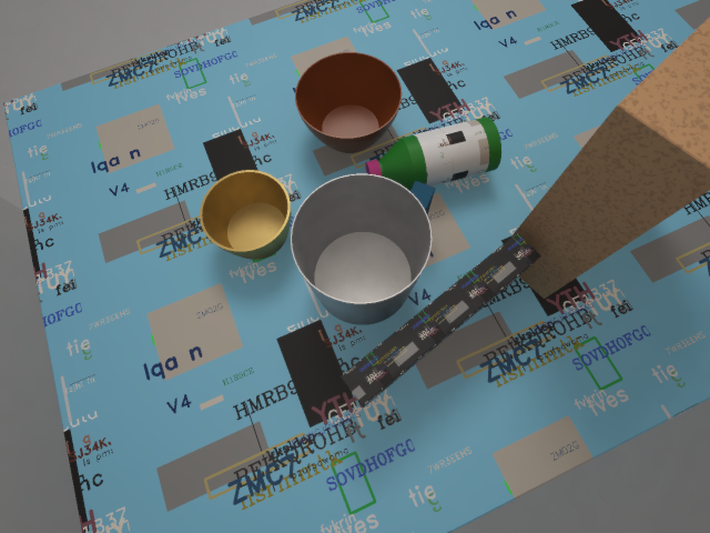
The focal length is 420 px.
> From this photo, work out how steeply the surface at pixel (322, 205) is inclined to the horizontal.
87 deg
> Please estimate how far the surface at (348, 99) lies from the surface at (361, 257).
22.8 cm
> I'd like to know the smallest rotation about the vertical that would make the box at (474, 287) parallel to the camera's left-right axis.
38 deg
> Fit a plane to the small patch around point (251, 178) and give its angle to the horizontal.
81 deg
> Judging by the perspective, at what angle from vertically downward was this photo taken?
20 deg
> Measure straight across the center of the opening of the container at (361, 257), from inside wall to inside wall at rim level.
12.5 cm
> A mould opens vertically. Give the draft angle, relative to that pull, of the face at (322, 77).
18 deg
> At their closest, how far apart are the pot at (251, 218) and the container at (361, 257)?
3.1 cm
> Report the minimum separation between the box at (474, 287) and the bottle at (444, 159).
10.6 cm
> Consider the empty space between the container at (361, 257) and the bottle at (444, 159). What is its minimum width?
4.5 cm
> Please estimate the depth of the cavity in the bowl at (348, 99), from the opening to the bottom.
6.3 cm
